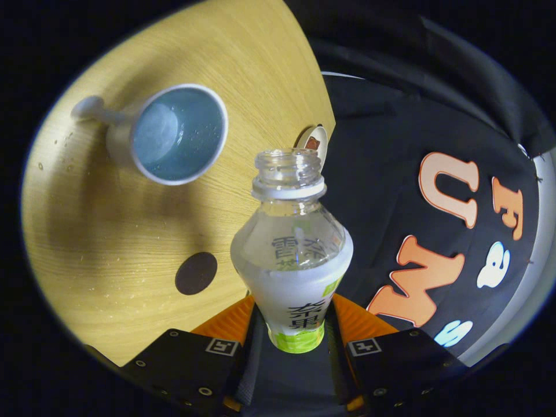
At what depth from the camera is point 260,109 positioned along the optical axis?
32.4cm

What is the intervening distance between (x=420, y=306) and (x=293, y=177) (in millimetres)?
706

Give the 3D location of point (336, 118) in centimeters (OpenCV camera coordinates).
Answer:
(25.0, -46.6, 73.0)

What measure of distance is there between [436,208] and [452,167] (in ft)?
0.75

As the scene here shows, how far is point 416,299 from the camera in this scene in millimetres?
436

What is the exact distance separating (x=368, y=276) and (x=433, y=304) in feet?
0.97

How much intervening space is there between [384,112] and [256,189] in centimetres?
88.5

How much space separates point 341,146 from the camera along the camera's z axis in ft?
2.24

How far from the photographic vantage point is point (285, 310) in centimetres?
8.8

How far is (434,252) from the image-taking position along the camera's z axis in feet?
1.49

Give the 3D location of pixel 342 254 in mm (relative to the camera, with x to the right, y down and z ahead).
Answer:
(29, 24, 80)

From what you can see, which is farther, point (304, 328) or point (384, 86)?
point (384, 86)

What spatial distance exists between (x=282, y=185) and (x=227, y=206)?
0.955 ft

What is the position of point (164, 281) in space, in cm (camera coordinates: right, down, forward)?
(-18.7, 13.0, 24.6)

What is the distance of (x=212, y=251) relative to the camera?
0.34m

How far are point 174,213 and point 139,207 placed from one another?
0.195 feet

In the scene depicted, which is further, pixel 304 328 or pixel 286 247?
pixel 304 328

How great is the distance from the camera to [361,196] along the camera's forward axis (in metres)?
0.61

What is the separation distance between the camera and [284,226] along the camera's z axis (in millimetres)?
81

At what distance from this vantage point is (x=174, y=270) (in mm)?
260

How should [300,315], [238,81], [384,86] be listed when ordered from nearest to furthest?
[300,315]
[238,81]
[384,86]

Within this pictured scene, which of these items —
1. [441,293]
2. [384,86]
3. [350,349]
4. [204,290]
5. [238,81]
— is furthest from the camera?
[384,86]
